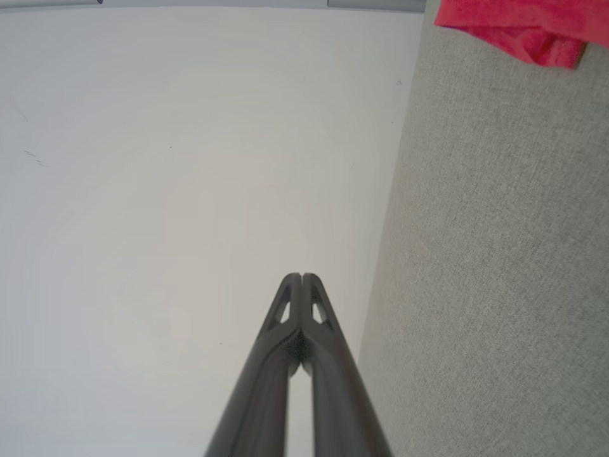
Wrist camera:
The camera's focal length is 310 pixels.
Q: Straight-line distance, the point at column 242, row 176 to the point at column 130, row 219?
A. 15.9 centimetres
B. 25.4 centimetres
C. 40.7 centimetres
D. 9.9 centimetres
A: B.
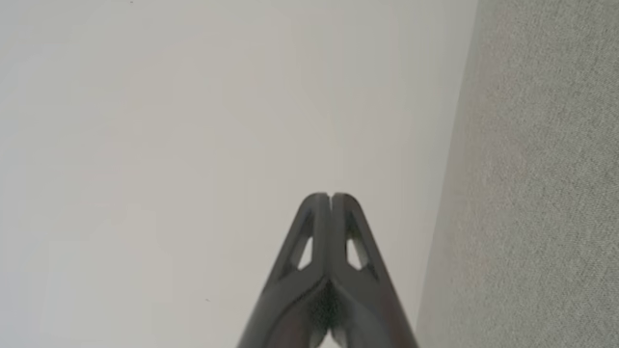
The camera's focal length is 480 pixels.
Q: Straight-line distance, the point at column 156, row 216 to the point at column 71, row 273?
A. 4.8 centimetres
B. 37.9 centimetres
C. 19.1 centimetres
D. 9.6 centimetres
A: C.
